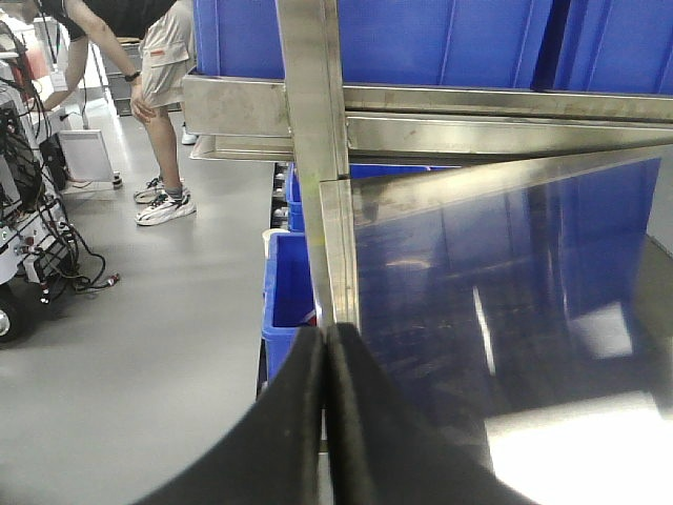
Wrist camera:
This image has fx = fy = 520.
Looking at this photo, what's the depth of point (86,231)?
Depth: 93.5 in.
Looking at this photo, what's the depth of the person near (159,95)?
Depth: 86.0 in.
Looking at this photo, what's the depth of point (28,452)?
Depth: 51.0 in.
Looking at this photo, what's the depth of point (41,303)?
Depth: 72.1 in.
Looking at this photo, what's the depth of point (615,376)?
Depth: 12.7 in.
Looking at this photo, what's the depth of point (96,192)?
Depth: 110.7 in.
